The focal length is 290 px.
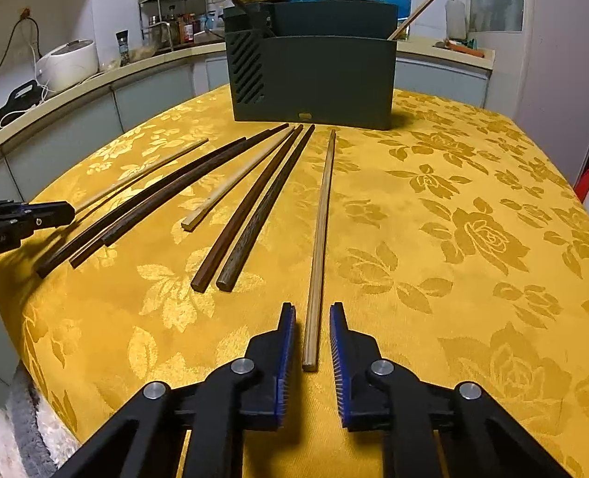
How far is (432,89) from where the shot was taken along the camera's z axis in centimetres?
82.0

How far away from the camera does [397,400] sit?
61mm

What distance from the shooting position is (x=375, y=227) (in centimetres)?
17.8

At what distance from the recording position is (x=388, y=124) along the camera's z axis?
31.1 cm

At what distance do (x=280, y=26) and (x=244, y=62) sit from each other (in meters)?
0.070

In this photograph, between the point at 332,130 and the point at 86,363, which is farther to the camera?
the point at 332,130

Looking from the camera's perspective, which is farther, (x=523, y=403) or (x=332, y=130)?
(x=332, y=130)

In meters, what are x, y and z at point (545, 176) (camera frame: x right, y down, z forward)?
(0.298, -0.078, 0.238)

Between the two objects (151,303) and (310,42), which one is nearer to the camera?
(151,303)

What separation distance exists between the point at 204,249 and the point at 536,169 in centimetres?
37.5

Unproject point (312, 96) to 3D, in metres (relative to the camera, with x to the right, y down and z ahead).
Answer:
(0.020, -0.171, 0.313)

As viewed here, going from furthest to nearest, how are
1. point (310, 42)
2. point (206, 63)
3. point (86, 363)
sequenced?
1. point (206, 63)
2. point (310, 42)
3. point (86, 363)

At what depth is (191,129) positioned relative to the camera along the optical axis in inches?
13.94

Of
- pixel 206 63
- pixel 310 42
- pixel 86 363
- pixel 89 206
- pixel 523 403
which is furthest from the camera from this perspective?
pixel 206 63

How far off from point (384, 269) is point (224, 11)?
1.140ft

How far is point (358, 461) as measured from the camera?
0.079 metres

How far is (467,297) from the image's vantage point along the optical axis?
0.429ft

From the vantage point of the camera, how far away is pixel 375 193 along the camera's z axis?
208 millimetres

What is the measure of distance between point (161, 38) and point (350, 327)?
1564 mm

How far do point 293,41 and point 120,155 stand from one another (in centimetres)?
26.2

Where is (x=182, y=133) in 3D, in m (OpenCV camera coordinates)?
(-0.152, -0.141, 0.346)

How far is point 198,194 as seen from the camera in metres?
0.220

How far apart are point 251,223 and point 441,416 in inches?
5.94
